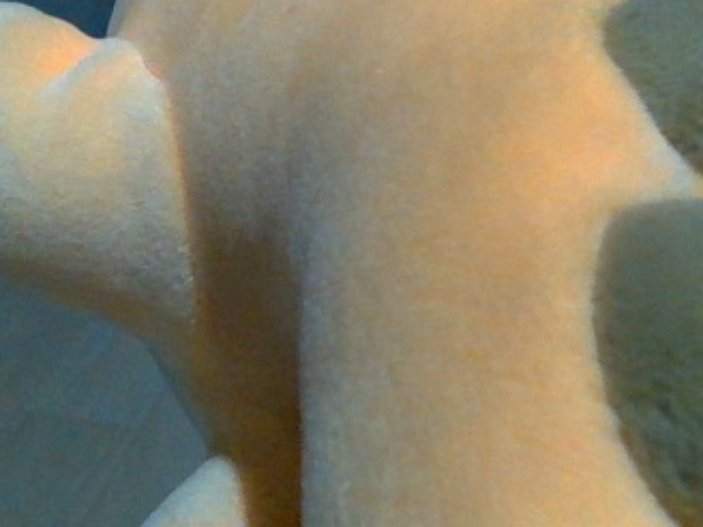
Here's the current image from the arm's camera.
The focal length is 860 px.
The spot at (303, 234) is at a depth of 8 cm.
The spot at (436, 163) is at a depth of 7 cm.
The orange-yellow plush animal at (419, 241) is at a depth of 6 cm.
